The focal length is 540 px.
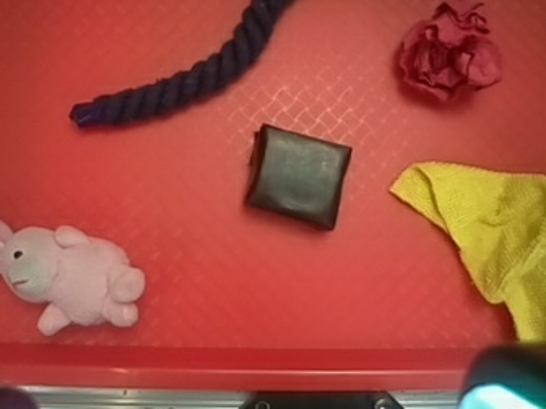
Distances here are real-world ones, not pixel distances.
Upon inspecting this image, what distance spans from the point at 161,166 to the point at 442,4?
16.3 centimetres

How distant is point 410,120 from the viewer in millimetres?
274

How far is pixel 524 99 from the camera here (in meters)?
0.28

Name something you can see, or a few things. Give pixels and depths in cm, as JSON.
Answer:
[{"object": "pink bunny", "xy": [46, 275], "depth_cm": 23.1}]

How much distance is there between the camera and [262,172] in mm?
257

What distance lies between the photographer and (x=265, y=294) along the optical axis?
0.27 m

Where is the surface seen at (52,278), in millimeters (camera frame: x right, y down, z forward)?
(-97, 32, 231)

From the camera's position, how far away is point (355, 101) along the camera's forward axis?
27.4 cm

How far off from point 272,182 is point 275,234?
28 millimetres

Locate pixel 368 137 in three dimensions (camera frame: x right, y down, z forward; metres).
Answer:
(0.048, -0.034, 0.273)

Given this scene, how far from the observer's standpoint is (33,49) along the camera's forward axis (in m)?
0.27

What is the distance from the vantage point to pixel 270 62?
27.5 centimetres

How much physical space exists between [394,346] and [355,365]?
0.03 metres

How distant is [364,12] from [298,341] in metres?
0.17

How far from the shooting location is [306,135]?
272 mm
